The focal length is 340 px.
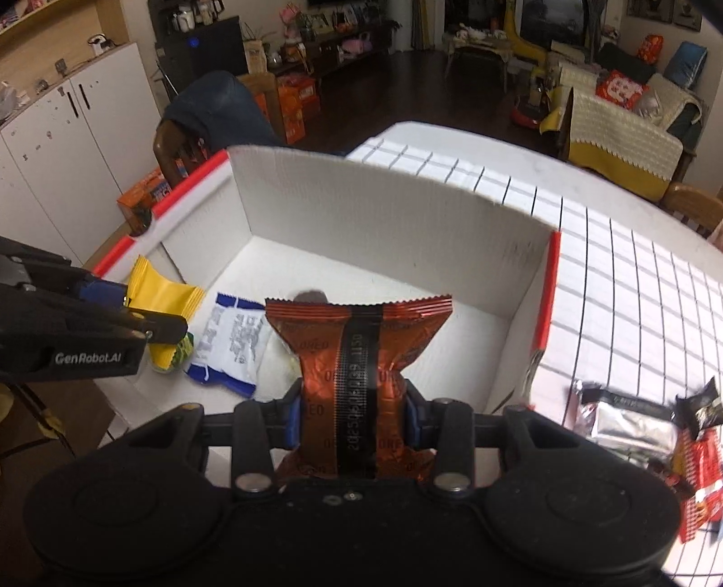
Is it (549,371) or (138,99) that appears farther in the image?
(138,99)

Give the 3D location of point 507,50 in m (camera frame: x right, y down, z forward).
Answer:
(1.461, -2.468, 2.259)

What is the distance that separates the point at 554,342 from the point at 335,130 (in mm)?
2168

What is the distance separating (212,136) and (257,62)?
1.864 metres

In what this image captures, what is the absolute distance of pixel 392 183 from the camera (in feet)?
0.752

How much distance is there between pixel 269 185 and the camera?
0.932ft

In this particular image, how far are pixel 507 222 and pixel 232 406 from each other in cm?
24.2

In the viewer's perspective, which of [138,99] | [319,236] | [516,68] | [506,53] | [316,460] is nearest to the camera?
[316,460]

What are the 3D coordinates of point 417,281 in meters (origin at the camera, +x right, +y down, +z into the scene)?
(0.055, -0.023, 0.292)

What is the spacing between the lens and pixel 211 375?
246 mm

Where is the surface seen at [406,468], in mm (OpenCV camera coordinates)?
(18, 56, 107)

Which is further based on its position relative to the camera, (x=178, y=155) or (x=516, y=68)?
(x=516, y=68)

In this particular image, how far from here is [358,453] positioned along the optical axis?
0.353 ft

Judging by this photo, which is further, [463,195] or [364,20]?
[364,20]

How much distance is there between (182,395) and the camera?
0.248 m

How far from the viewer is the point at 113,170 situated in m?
1.294

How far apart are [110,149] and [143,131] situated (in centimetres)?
22.5

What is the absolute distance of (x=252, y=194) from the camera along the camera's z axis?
0.986 ft

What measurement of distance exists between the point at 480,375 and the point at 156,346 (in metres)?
0.233

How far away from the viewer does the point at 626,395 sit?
0.665 ft

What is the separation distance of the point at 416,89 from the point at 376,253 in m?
2.942

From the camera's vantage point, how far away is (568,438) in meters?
0.067

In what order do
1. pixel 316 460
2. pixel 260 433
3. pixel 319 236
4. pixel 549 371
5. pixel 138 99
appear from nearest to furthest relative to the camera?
1. pixel 260 433
2. pixel 316 460
3. pixel 549 371
4. pixel 319 236
5. pixel 138 99
